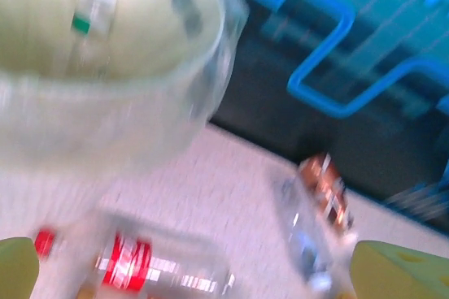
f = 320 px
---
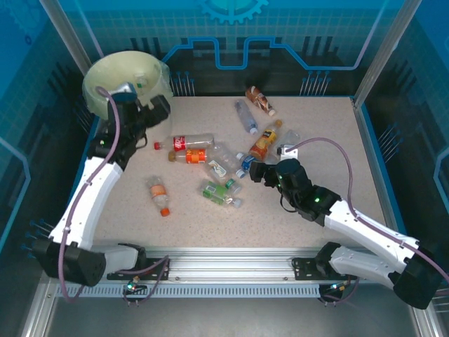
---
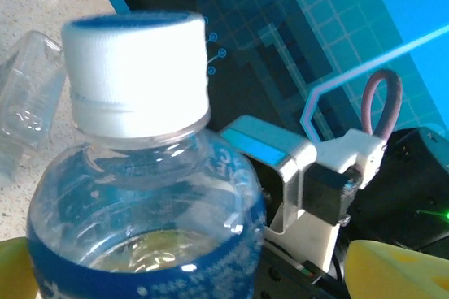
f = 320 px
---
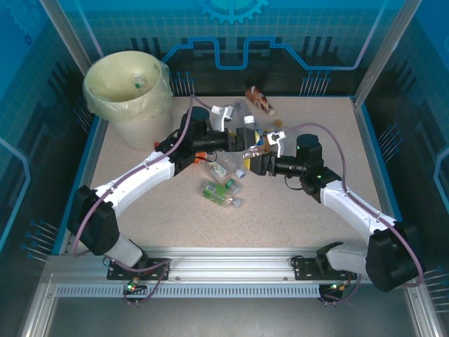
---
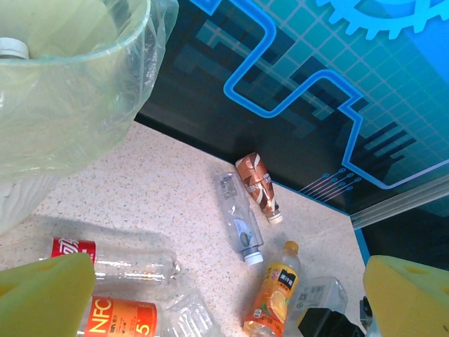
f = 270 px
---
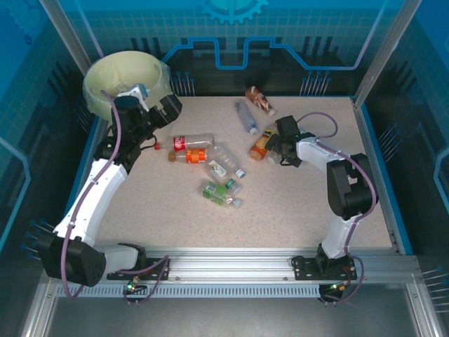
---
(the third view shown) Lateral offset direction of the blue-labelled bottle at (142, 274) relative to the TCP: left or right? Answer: left
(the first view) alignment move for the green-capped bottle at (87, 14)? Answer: left: 0.118 metres and up: 0.038 metres
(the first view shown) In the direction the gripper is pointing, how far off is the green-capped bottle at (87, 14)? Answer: 0.301 metres
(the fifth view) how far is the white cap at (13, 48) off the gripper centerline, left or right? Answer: left: 0.237 metres
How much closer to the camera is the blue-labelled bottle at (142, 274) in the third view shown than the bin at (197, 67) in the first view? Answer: 0.137 metres
